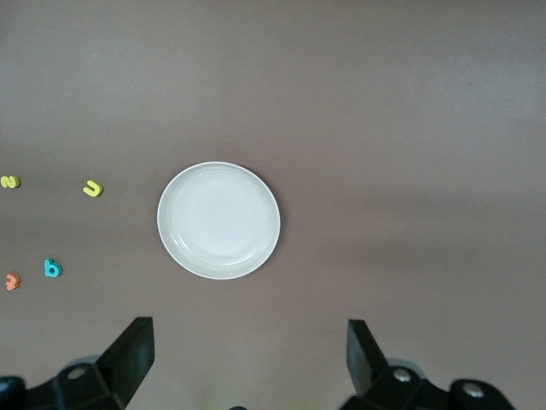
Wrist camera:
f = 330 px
> What's the front-to-back distance from the spot at (475, 83) to the spot at (60, 335), relative to the camera (metres)? Use a full sentence.
How much farther the spot at (60, 335) is than the spot at (475, 83) from the camera: 0.133 meters.
> Find the depth of the spot at (353, 396). Use metres. Use a full sentence.
The picture puts the spot at (353, 396) at a depth of 0.092 meters.
> What depth would a depth sensor at the camera report for the spot at (161, 146) (metres)? Use a full sentence.
The spot at (161, 146) appears at a camera distance of 0.530 meters.
> What's the depth of the spot at (164, 60) in this frame (metres)? Use a full sentence.
The scene depth at the spot at (164, 60) is 0.497 meters.
> Give the depth of the spot at (299, 179) relative to the camera. Use metres. Use a full sentence.
The picture puts the spot at (299, 179) at a depth of 0.537 meters.
> How much distance separates the camera from the spot at (261, 219) (metres)? Use a full sentence.
The z-distance from the camera to the spot at (261, 219) is 0.549 meters.
> How far would I have to move to get from the spot at (161, 146) to the spot at (299, 179) in a straight line (metres)? Use a full sentence.
Taking depth into account, the spot at (161, 146) and the spot at (299, 179) are 0.229 meters apart.
